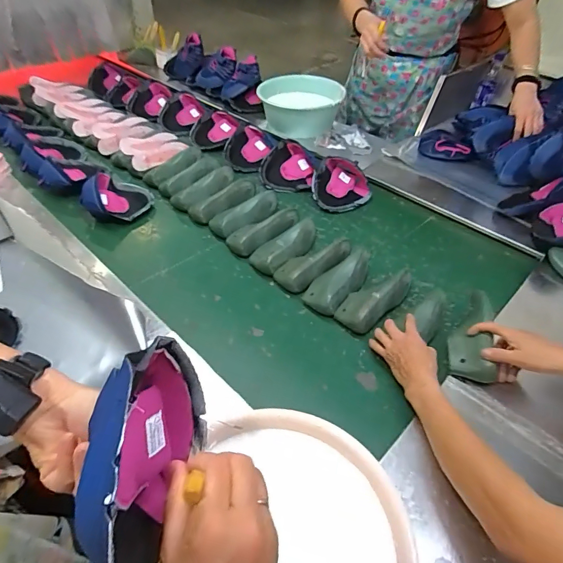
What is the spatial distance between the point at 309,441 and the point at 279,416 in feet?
0.170

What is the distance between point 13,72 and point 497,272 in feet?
6.838

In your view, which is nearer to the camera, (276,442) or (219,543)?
(219,543)

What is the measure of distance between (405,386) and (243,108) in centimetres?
133.1

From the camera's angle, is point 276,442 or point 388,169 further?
point 388,169

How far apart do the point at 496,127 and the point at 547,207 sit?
287 mm

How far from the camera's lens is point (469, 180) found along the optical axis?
1.265 metres

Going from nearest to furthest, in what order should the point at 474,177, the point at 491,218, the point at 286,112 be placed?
the point at 491,218, the point at 474,177, the point at 286,112

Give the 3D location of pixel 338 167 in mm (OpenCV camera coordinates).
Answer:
(174, -349, 1243)

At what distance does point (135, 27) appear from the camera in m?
2.096

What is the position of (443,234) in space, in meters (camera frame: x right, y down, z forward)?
(0.444, -0.130, 1.113)

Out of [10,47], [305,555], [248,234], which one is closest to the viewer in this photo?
[305,555]

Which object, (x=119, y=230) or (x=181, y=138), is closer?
(x=119, y=230)

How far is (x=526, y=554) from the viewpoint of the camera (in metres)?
0.452

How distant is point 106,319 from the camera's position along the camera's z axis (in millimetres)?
777

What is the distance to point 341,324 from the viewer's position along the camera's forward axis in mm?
866

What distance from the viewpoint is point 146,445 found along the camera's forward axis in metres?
0.346

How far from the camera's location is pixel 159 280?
3.142 ft

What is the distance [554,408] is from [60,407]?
2.801 ft

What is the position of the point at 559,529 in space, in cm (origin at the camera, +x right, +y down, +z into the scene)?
(29.4, 26.3, 42.9)

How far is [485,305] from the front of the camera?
2.672 feet

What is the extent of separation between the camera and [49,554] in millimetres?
522

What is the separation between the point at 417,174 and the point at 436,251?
0.380m
